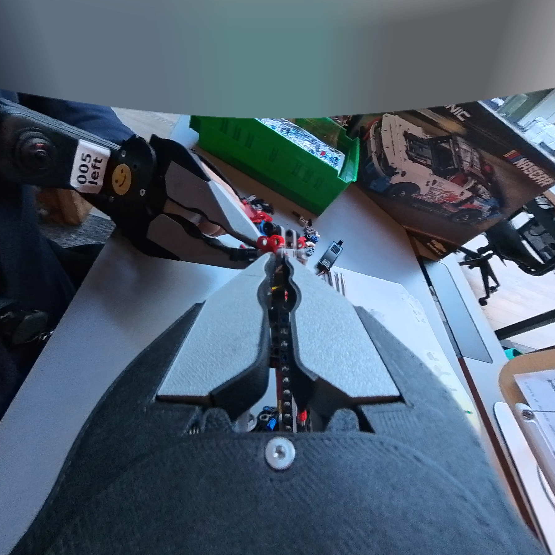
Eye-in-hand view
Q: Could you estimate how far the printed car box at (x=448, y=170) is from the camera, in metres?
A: roughly 0.55 metres
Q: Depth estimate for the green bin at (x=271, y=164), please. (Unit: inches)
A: roughly 18 inches
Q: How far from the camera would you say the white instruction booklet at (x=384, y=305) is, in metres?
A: roughly 0.43 metres
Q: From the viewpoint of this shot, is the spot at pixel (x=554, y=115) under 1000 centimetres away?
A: yes
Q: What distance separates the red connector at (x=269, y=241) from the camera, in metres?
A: roughly 0.15 metres
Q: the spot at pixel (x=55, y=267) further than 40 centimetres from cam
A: no
